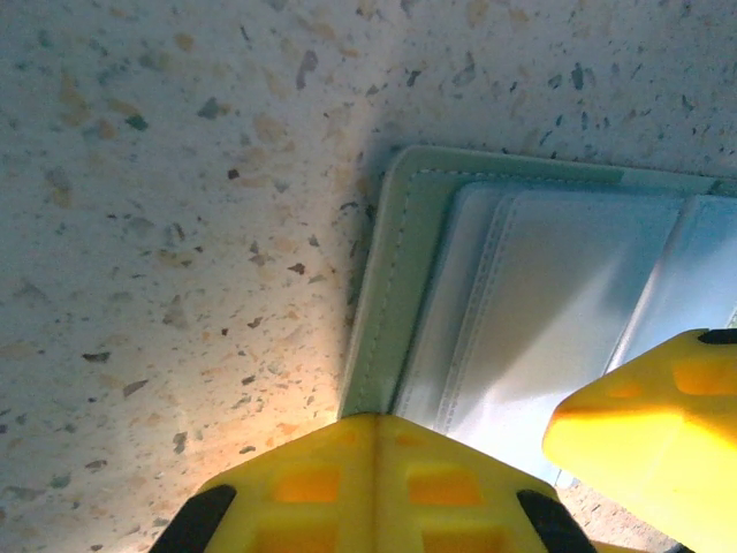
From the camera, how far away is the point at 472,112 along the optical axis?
0.08 m

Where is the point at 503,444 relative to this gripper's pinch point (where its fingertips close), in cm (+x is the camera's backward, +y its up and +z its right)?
(-2.1, -0.9, 3.3)

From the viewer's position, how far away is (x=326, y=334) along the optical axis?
3.17 inches

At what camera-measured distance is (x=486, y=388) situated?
0.10m

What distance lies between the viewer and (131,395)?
0.221ft

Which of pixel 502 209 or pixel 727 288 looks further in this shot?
pixel 727 288

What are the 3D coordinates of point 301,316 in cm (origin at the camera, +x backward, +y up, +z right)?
(-7.6, -0.7, -1.1)

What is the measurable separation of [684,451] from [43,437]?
0.11 metres

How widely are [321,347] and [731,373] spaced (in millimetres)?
77

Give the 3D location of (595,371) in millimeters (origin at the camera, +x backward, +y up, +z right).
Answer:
(-122, -26, 62)

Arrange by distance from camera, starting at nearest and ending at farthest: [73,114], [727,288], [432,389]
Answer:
1. [73,114]
2. [432,389]
3. [727,288]

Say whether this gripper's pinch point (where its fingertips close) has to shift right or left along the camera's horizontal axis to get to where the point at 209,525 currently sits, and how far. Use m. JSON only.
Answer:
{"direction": "left", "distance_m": 0.021}

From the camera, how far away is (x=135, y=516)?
7.7 cm

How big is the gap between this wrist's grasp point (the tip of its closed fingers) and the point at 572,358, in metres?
0.06

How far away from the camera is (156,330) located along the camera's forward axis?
0.213ft

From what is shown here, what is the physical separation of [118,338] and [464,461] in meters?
0.06

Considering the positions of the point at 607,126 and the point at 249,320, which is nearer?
the point at 249,320

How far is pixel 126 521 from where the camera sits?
76mm

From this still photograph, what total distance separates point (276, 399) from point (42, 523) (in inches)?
1.56

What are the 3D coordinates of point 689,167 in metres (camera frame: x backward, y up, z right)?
(-0.115, 0.028, 0.083)

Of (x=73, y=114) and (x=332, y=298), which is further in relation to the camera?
(x=332, y=298)

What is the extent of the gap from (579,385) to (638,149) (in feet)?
0.20

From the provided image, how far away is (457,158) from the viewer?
76mm

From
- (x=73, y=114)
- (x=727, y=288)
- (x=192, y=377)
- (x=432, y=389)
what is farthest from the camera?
(x=727, y=288)

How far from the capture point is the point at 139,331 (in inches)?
2.52

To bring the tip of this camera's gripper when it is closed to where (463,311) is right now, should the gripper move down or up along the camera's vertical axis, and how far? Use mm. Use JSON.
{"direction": "up", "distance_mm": 27}
